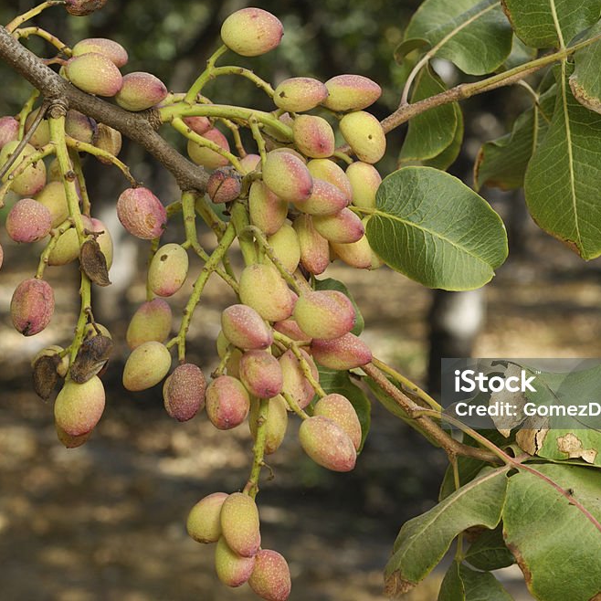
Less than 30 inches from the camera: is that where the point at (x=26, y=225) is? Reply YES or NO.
YES.
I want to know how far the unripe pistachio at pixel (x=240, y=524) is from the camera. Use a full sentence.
In camera coordinates, the unripe pistachio at pixel (x=240, y=524) has a depth of 19 inches.
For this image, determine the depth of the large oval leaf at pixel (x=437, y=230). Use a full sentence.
The photo places the large oval leaf at pixel (x=437, y=230) at a depth of 21 inches.
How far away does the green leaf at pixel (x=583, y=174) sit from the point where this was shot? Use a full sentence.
From where the picture was taken, the green leaf at pixel (x=583, y=174) is about 21 inches away.
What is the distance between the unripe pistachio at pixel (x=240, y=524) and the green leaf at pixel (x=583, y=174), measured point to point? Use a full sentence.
From the unripe pistachio at pixel (x=240, y=524) to the green leaf at pixel (x=583, y=174) it is 7 inches.
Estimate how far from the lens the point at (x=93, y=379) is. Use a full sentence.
The distance between the lens and the point at (x=93, y=379) is 20 inches.
